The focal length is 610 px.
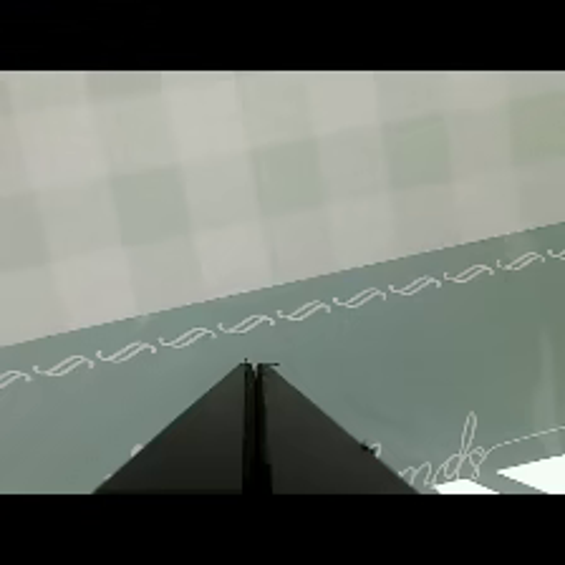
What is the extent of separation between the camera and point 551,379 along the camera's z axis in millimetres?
393

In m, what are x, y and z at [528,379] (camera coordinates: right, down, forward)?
(0.171, 0.056, 0.390)

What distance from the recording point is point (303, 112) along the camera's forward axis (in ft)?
1.122

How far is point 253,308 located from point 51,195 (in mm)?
128

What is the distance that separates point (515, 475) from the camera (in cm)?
39.8

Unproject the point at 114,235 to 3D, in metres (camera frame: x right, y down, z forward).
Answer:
(-0.082, -0.031, 0.335)

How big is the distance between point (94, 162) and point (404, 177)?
177mm

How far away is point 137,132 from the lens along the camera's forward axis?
1.077 ft

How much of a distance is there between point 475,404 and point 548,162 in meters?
0.157

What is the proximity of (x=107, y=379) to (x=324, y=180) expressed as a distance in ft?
0.555

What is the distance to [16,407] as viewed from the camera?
0.340 m

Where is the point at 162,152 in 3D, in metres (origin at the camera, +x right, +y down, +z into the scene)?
(-0.055, -0.077, 0.332)

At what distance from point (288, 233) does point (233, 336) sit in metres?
0.068

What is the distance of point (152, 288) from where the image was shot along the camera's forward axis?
13.50 inches

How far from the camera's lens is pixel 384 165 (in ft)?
1.163

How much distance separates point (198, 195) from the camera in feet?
1.113

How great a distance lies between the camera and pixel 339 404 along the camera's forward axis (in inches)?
14.63

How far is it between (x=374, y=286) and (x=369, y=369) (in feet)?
0.169
